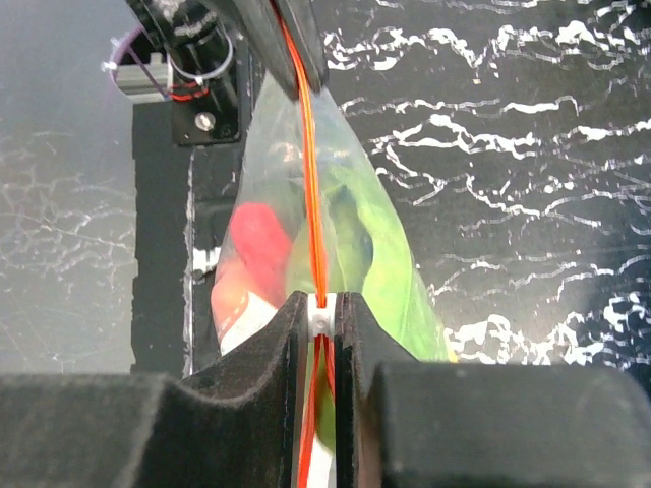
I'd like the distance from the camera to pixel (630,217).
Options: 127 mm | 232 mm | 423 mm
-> 423 mm
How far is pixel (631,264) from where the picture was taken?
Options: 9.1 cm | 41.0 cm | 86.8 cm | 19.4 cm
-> 41.0 cm
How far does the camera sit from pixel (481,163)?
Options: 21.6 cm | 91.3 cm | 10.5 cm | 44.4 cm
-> 44.4 cm
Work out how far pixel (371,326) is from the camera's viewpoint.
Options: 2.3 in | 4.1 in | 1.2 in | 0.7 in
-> 4.1 in
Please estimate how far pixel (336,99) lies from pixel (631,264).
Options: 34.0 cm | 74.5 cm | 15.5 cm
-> 34.0 cm
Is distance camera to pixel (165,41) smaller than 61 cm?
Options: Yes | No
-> Yes
